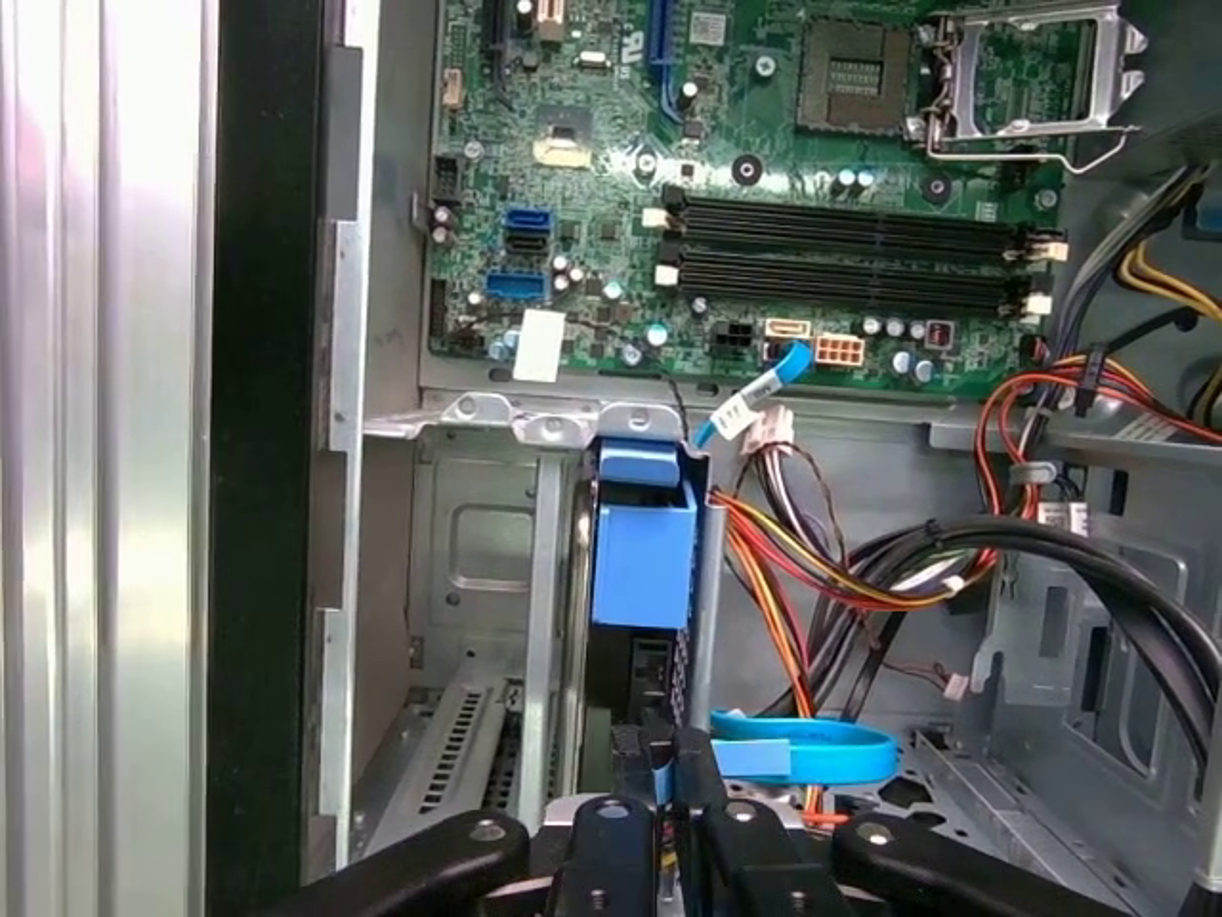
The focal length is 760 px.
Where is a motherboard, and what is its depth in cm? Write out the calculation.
Position in the image: (707, 180)
Opposite edges: (433, 166), (1056, 206)
Size in pixels = sqrt((1056 - 433)^2 + (206 - 166)^2) = 624 px
True size: about 24.3 cm
Distance = focal length * true size / size in pixels = 760 * 24.3 / 624 = 29.6 cm
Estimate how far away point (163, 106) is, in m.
0.301
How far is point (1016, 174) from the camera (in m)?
0.288
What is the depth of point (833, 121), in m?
0.290
